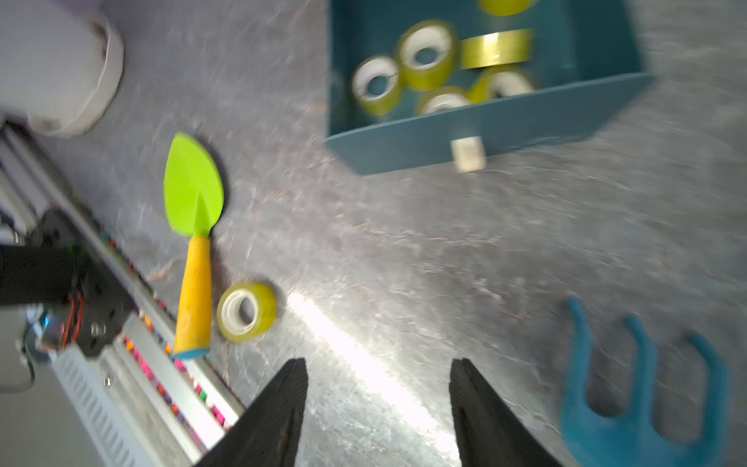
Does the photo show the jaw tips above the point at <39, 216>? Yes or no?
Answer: No
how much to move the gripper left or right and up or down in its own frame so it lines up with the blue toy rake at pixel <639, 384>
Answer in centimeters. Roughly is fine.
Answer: Right by 15 cm, down by 5 cm
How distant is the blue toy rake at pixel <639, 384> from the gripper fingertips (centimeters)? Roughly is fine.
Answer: 16 cm
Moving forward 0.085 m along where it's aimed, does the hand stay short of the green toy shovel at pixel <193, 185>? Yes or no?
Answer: Yes
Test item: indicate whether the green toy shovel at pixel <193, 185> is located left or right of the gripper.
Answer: Left
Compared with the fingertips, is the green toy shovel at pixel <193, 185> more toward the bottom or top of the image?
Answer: Top
